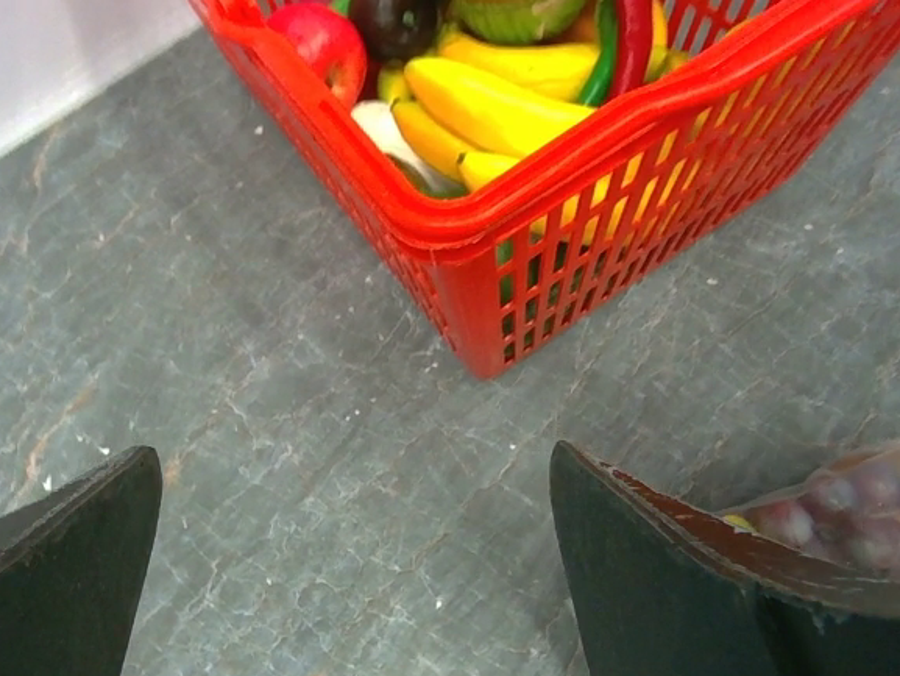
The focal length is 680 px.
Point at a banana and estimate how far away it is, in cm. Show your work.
Pixel: (495, 113)
Edge pixels: (479, 146), (503, 78)
Span in pixels = √((503 - 479)² + (146 - 78)²) = 72 px
Physical span ≈ 3.5 cm
Distance from the camera = focal length × physical span / span in pixels = 680 × 3.5 / 72 = 33.1 cm
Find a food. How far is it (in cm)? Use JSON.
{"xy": [329, 50], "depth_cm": 43.9}
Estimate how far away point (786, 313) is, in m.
0.42
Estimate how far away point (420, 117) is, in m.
0.37
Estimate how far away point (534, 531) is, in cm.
40.0
